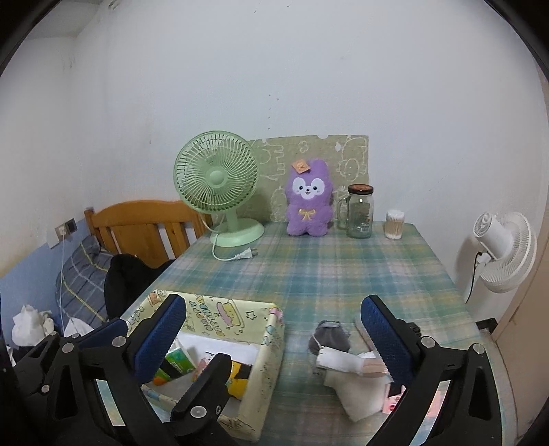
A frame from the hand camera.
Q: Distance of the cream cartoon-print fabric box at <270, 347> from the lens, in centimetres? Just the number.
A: 20.0
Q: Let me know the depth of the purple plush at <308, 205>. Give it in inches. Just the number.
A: 22.6
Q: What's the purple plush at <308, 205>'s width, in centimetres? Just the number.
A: 13.1
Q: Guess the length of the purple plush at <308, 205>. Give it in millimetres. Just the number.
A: 215
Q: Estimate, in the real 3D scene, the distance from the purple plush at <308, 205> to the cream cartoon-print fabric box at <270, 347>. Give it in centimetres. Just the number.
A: 43.5
